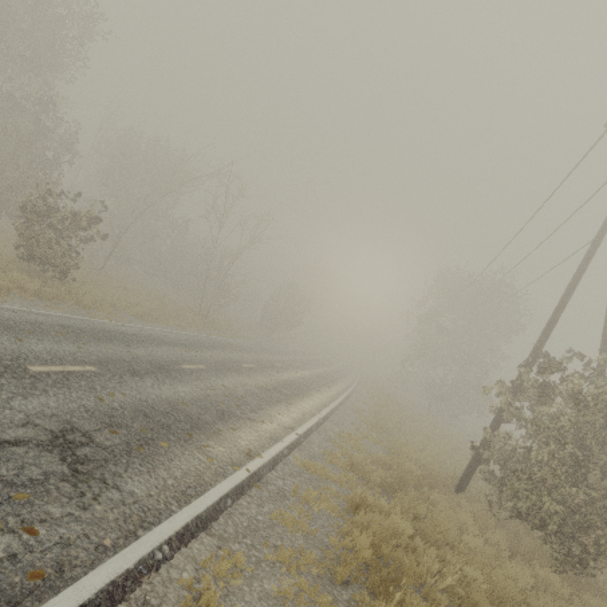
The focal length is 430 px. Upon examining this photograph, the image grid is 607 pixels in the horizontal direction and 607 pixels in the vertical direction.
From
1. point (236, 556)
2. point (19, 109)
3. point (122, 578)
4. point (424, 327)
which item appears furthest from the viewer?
point (424, 327)

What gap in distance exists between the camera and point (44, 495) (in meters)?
4.08

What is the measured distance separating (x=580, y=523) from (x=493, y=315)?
1157 inches

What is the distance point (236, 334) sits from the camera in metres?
31.1

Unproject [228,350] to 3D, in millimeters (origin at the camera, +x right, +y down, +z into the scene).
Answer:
(-3299, 2171, 19076)

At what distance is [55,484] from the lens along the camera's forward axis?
4.31 m

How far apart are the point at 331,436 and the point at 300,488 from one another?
525 centimetres

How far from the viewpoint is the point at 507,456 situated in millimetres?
11548

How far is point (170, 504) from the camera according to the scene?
494 centimetres

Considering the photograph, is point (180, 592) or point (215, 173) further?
point (215, 173)

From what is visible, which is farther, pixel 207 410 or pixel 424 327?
pixel 424 327

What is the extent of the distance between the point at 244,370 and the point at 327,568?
419 inches

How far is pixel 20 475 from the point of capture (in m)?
4.21

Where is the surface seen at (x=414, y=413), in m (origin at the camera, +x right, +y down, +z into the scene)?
(8.11, 8.08, 30.31)

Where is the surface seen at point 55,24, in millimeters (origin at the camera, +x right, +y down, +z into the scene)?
(-12821, -14331, 23934)

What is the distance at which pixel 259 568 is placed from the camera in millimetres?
4729

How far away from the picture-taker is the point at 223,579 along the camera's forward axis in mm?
4175

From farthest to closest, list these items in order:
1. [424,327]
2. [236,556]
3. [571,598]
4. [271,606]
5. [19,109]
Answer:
[424,327] → [19,109] → [571,598] → [236,556] → [271,606]

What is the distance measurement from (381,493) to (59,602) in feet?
25.0

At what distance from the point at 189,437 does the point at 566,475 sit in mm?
8603

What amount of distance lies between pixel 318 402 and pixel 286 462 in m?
8.15

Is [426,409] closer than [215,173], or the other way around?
[215,173]
